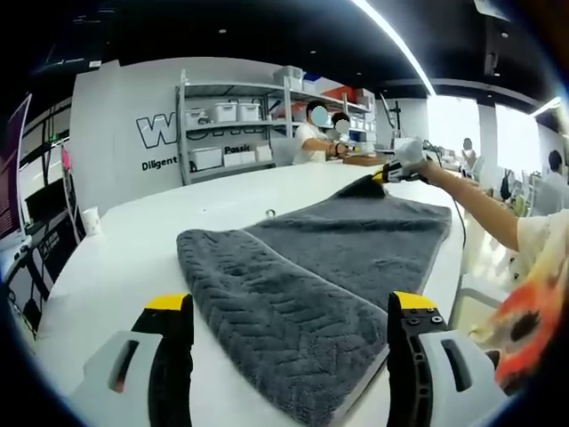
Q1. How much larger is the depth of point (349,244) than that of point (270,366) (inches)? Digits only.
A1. 7.1

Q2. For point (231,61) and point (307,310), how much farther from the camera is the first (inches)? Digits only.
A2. 82.3

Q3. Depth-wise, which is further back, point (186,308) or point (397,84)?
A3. point (397,84)

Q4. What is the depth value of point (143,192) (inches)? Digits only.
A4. 79.0

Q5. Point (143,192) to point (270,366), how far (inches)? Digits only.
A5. 108.2

